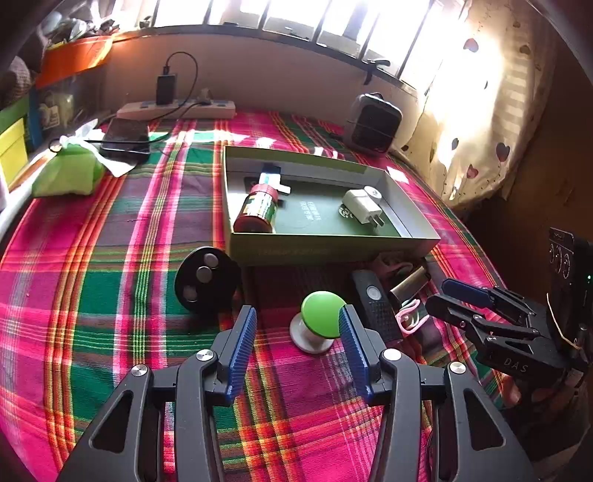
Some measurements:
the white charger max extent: 0.054 m.
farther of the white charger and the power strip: The power strip.
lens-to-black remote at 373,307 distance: 0.160 m.
